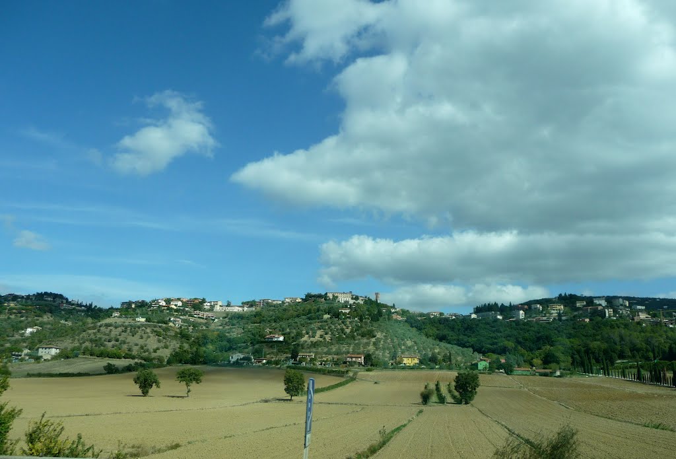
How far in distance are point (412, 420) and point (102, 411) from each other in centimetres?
3594

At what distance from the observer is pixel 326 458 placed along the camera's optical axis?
29531 mm

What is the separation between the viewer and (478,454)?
3098 centimetres

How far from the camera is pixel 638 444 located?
123ft

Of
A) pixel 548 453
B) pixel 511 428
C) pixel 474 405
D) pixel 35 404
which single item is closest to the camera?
pixel 548 453

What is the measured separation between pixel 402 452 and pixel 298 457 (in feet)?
21.9

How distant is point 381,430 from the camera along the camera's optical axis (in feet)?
132

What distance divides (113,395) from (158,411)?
2626 centimetres

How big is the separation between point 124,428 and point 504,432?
110 feet

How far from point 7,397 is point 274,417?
44439 millimetres

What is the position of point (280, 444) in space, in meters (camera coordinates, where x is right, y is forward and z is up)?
(-4.15, 35.25, -15.45)

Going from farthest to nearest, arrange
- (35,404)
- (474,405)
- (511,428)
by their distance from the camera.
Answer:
(474,405), (35,404), (511,428)

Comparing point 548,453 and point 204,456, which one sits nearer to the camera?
point 548,453

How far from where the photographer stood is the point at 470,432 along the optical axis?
42438 mm

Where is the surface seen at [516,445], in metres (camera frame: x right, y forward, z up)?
(5.31, 14.59, -6.41)

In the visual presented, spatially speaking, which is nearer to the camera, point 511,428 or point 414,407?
point 511,428

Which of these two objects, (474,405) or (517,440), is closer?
(517,440)

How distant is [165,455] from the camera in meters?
30.9

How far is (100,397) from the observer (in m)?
75.9

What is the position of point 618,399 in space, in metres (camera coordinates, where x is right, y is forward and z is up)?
(45.63, 79.94, -27.63)

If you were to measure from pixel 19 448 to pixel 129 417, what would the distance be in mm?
26677

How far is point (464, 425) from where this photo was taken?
4831 cm

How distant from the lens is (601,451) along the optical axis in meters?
34.0
